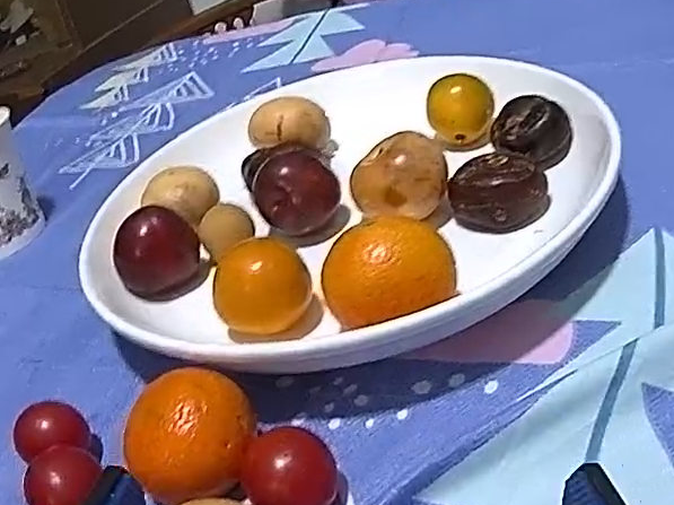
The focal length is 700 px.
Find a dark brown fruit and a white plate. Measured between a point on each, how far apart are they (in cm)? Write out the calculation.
Dark brown fruit: at (499, 190), depth: about 28.2 cm
White plate: at (367, 103), depth: about 40.6 cm
Offset across the image: about 8.9 cm
Depth offset = 40.6 - 28.2 = 12.4 cm
Straight-line distance = sqrt(offset across the image^2 + depth offset^2) = sqrt(8.9^2 + 12.4^2) = 15.3 cm
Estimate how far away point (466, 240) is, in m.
0.292
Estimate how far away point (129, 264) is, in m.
0.296
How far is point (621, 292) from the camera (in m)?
0.257
